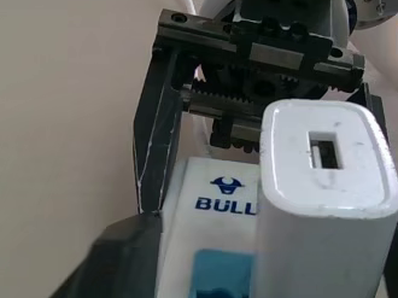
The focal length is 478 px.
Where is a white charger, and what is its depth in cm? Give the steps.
Pixel: (325, 251)
Opposite edges: (255, 237), (389, 246)
Size in the image = √((389 - 255)² + (246 - 237)²) = 134 px
Physical size ≈ 2.3 cm
Depth = focal length · physical size / size in the image = 478 · 2.3 / 134 = 8.2 cm
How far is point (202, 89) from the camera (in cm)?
18.5
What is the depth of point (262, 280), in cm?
8.9
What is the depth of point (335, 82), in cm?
18.0
